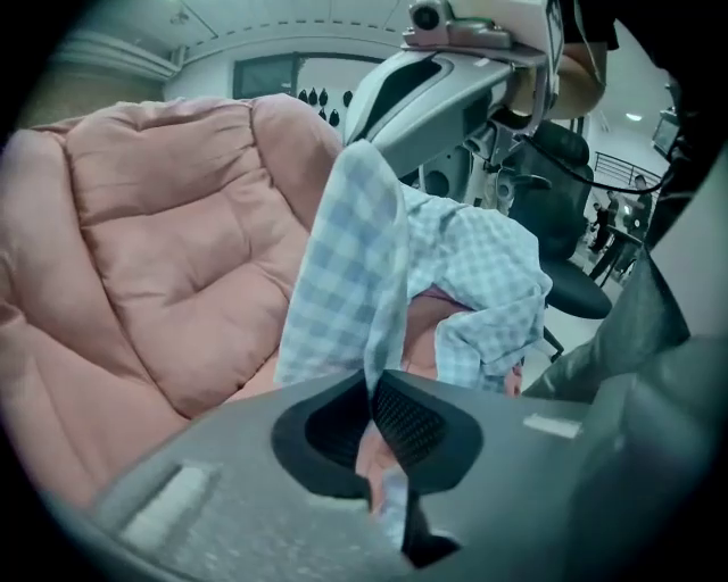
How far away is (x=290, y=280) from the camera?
0.281 meters

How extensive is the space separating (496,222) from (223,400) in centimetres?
45.9

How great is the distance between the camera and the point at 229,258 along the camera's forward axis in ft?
0.773

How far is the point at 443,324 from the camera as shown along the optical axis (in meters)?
0.246

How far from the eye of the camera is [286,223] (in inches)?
11.68

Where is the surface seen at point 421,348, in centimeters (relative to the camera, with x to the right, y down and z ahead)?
(8.5, 10.0, 25.5)

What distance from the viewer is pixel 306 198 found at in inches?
11.74

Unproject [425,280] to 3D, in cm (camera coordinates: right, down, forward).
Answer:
(9.4, -0.7, 26.7)

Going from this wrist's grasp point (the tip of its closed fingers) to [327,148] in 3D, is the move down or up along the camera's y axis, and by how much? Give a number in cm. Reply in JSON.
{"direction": "up", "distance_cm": 32.0}

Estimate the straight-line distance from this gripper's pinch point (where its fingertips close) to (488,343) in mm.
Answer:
188

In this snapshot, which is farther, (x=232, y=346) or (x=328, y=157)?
(x=328, y=157)

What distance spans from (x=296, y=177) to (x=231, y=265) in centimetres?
19.9

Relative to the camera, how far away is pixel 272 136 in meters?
0.259

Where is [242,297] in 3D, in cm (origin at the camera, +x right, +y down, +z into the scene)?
(-19.3, 1.9, 23.3)

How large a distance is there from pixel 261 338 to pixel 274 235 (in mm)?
176

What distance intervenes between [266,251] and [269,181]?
15.2cm

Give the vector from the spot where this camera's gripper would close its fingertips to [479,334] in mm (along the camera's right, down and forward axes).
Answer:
(149, 17, 101)

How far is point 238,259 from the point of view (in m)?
0.248

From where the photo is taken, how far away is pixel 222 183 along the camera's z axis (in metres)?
0.227

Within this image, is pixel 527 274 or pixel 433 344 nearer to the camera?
pixel 527 274

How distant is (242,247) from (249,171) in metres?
0.163

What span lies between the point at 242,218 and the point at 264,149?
165mm

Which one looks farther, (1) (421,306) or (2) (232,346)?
(1) (421,306)

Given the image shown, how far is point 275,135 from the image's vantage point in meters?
0.259

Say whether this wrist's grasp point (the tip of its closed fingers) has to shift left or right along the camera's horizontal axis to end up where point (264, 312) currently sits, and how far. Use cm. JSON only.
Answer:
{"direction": "left", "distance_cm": 17.1}
